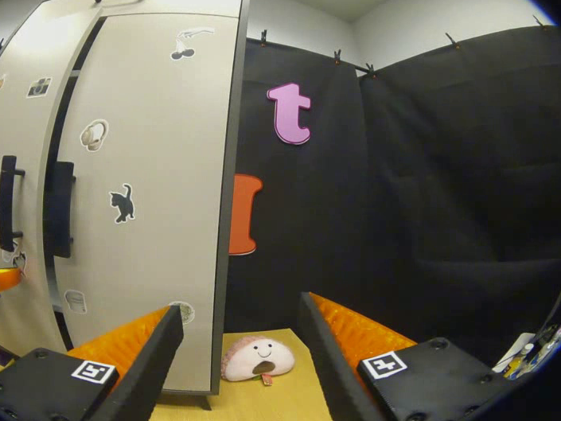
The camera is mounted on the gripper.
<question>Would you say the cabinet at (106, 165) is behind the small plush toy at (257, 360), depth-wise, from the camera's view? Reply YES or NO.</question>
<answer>NO</answer>
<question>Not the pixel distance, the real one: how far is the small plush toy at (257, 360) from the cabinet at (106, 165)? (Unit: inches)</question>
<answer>26.0 inches</answer>
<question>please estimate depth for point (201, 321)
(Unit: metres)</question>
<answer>0.361 metres</answer>
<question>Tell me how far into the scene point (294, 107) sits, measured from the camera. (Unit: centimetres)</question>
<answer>104.1 centimetres</answer>
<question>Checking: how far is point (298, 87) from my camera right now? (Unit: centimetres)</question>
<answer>106.2 centimetres</answer>
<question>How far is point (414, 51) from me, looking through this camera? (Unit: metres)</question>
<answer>1.071 metres</answer>
